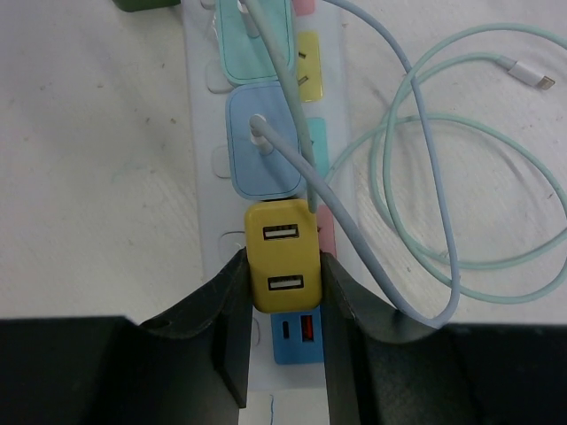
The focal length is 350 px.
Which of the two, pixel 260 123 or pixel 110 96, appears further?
pixel 110 96

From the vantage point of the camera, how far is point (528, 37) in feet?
0.61

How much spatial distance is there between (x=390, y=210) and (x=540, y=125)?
9.3cm

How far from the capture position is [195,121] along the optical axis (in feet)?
0.56

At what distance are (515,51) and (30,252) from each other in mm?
303

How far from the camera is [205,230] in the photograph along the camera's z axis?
0.564ft

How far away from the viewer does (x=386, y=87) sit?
0.19 meters

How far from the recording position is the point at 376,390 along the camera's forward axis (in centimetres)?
6.4

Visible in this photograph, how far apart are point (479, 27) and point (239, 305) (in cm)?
19.5

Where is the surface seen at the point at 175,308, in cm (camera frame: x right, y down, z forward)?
(-2.9, 2.3, 8.6)

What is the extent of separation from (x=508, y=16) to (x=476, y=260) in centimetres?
13.4

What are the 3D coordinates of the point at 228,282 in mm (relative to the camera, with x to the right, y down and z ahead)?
(-19, 20, 105)

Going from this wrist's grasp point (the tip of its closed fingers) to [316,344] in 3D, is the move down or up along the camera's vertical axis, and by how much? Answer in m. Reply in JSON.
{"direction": "down", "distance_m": 0.035}

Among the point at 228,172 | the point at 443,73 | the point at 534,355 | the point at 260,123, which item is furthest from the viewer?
the point at 443,73

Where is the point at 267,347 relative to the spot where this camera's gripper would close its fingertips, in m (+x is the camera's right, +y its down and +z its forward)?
(-0.009, 0.041, 0.009)

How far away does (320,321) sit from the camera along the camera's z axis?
0.461 ft

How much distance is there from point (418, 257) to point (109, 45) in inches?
8.55

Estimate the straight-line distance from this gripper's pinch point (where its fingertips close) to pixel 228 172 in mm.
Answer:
53

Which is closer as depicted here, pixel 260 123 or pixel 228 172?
pixel 260 123

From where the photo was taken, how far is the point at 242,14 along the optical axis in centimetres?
12.3

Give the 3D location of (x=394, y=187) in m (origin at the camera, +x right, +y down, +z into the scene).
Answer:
(0.058, -0.017, 0.193)

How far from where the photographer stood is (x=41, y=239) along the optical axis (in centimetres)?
20.9

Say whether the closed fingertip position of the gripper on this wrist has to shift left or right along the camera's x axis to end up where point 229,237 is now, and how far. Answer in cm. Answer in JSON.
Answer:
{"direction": "left", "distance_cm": 2.8}

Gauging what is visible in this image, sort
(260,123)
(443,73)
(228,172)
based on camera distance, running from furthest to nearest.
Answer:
(443,73) → (228,172) → (260,123)

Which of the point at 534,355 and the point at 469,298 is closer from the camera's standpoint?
the point at 534,355

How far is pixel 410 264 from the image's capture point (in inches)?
7.60

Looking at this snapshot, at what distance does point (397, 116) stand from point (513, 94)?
6.3 cm
